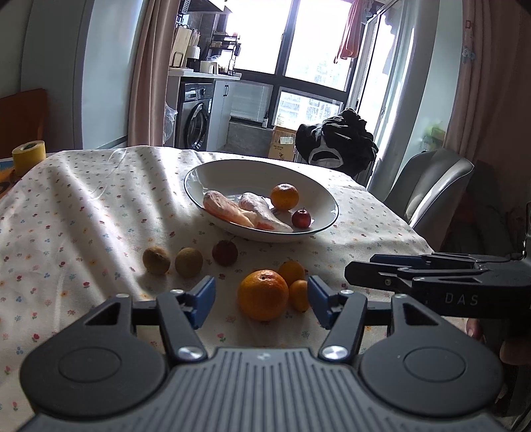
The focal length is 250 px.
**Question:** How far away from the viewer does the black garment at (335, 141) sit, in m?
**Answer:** 1.189

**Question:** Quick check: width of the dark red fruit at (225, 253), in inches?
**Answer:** 1.0

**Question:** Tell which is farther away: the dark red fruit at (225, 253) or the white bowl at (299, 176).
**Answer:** white bowl

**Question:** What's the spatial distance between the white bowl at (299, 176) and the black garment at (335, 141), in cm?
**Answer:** 91.4

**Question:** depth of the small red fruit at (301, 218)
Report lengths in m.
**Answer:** 0.315

